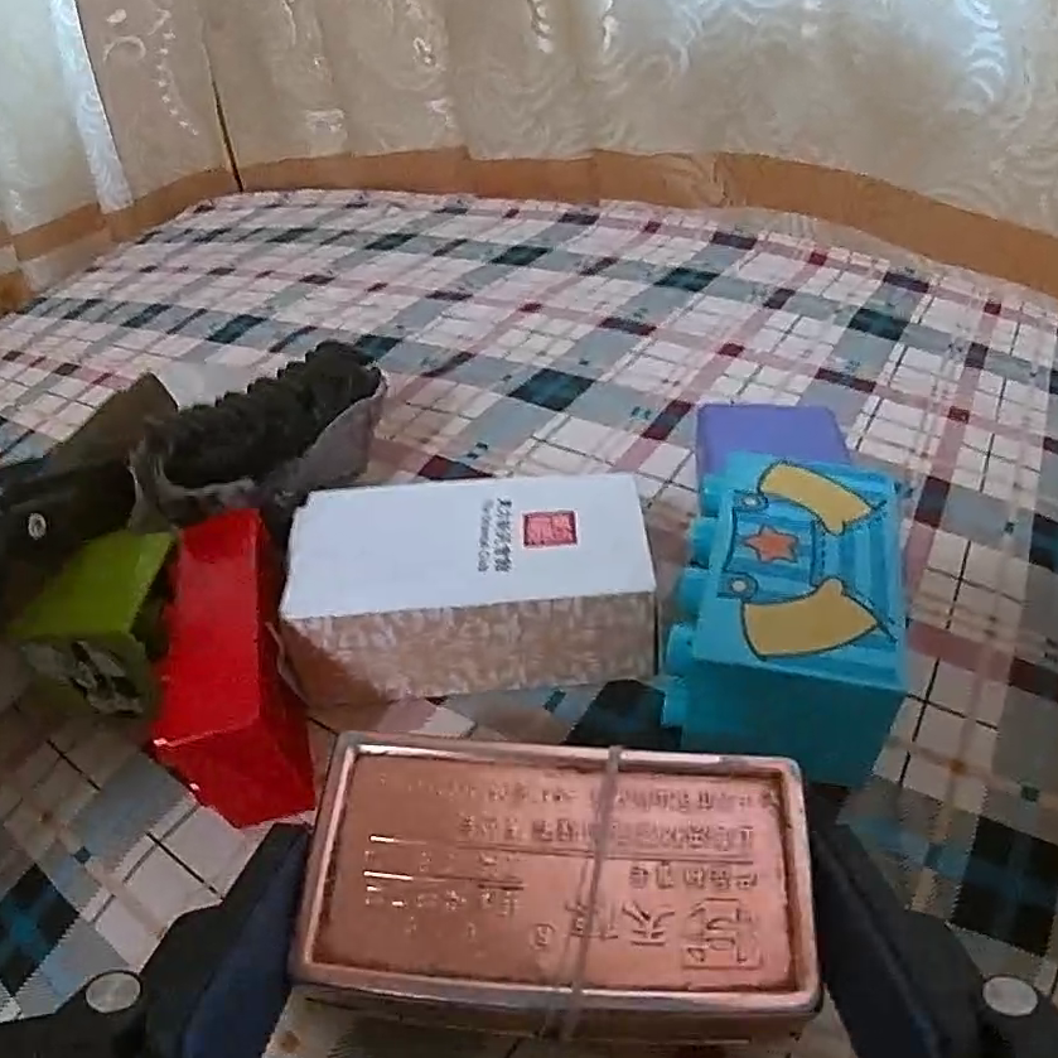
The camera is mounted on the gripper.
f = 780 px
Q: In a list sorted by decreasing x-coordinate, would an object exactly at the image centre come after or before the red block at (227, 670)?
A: Before.
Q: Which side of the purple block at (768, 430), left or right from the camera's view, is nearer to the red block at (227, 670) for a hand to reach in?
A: Left.
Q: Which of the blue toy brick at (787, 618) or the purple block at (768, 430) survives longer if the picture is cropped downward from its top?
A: The blue toy brick.
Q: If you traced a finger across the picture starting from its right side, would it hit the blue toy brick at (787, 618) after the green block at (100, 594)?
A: No.
